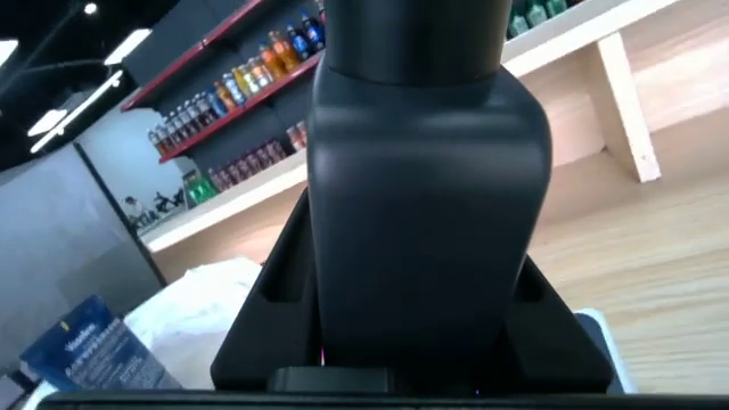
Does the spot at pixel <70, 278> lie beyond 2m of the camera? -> No.
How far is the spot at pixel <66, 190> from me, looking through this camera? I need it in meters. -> 0.600m.
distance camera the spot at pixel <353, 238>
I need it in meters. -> 0.058m.
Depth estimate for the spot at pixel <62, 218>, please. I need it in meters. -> 0.608m.
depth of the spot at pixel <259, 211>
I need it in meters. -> 0.654m.
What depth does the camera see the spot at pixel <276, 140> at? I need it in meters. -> 2.193m.
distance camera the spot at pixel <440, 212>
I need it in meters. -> 0.055m.
